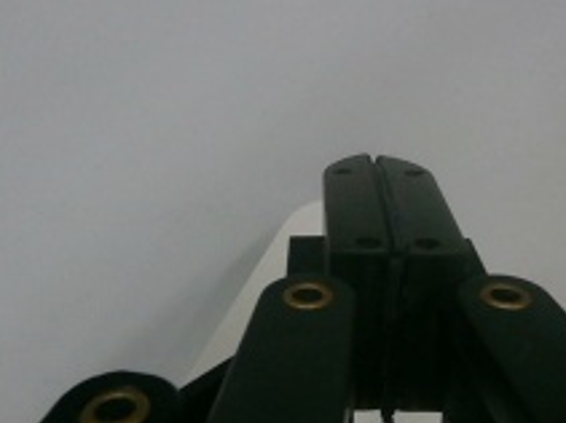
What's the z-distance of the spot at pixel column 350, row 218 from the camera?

9.1 cm

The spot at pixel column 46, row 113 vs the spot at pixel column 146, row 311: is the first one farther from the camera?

Yes

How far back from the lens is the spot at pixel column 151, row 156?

20.8 cm

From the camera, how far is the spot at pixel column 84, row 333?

18.0 cm

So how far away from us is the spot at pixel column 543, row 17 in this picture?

23.4 cm

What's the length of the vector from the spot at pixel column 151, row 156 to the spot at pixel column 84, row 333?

6.4 cm

